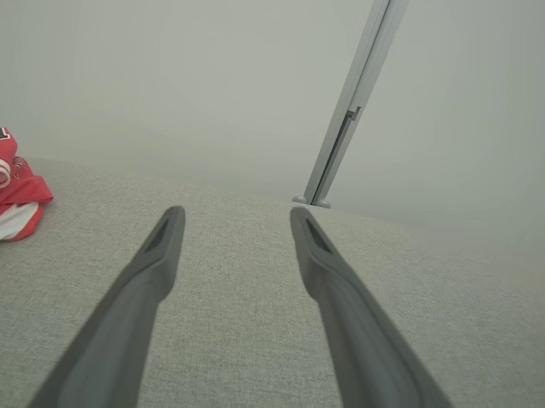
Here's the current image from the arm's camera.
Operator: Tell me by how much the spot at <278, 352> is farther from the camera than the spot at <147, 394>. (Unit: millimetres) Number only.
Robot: 50
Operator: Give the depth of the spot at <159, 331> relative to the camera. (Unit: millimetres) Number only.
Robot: 209
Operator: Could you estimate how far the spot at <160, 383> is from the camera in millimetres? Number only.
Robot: 182
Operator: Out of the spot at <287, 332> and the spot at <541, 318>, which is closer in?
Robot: spot at <287, 332>
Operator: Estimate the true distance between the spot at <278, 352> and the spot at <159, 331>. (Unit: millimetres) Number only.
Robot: 96
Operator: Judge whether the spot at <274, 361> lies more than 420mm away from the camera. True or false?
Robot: false
